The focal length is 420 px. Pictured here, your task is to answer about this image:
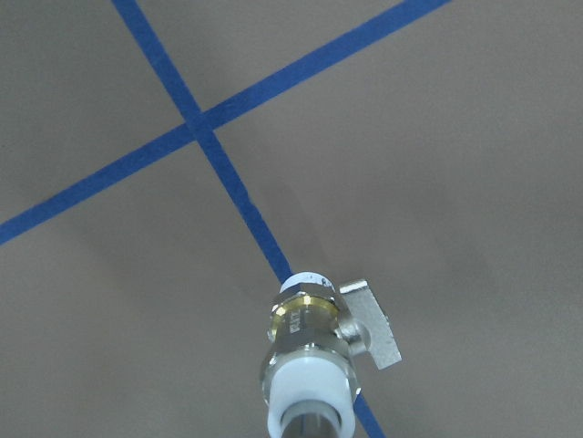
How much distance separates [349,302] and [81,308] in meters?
0.166

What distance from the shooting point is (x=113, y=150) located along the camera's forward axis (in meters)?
0.217

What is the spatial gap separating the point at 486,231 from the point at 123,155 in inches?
7.68

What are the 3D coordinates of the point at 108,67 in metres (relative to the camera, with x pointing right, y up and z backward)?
(-0.088, 0.072, -0.202)

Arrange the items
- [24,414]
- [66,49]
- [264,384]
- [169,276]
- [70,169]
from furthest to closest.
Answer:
[24,414], [169,276], [70,169], [66,49], [264,384]

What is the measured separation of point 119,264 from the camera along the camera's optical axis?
240mm

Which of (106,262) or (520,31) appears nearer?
(520,31)

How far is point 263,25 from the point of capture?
193 millimetres

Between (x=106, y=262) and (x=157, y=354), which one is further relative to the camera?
(x=157, y=354)

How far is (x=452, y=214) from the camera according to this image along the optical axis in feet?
0.727

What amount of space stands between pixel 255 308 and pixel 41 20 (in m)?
0.182

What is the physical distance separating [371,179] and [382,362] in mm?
90

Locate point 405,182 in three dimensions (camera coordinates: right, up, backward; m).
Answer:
(0.059, 0.018, -0.217)

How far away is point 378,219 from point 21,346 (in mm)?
233

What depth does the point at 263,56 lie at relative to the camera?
198 mm

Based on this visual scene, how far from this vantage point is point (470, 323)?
24.4cm

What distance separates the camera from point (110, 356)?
0.862 feet

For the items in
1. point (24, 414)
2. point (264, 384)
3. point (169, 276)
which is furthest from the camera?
point (24, 414)

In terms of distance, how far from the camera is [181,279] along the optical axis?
0.242m

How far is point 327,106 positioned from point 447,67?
5.9 cm

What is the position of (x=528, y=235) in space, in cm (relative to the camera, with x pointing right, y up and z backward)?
(12.6, -1.0, -22.3)

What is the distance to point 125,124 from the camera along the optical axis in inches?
8.34
